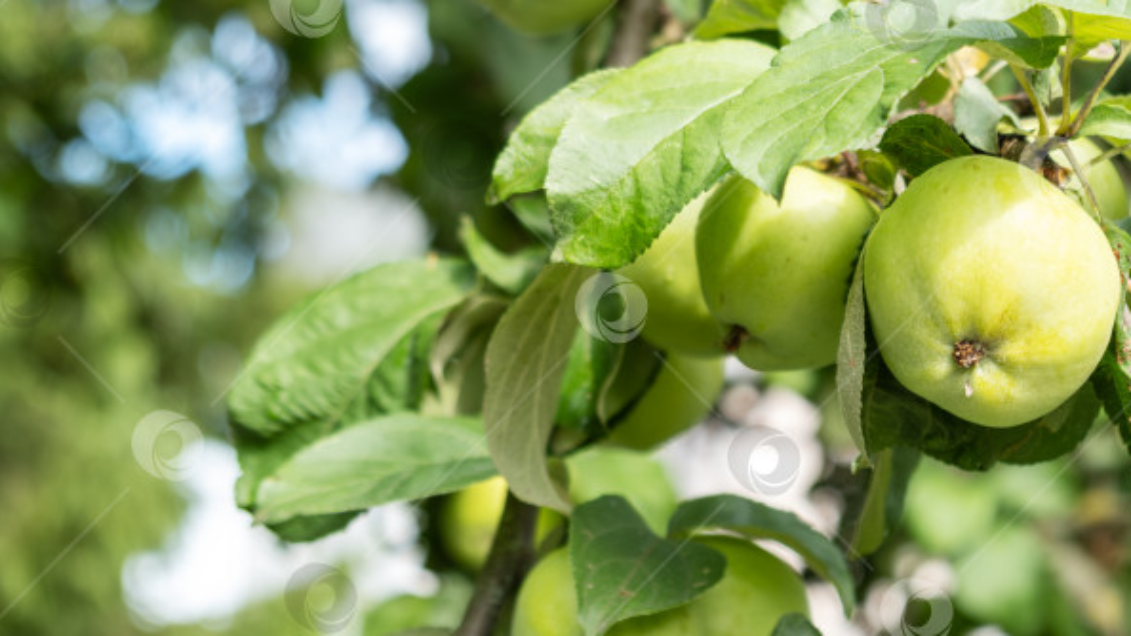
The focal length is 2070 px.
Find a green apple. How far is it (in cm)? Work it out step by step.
Pixel: (991, 290)
Edges: (932, 170), (1048, 410)
Size in the image = √((1048 - 932)² + (410 - 170)²) = 267 px
Physical size ≈ 6.7 cm
Depth = focal length × physical size / size in the image = 2070 × 6.7 / 267 = 51.9 cm
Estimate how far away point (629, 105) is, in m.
0.551
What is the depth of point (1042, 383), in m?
0.525
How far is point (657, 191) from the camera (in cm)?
53.6
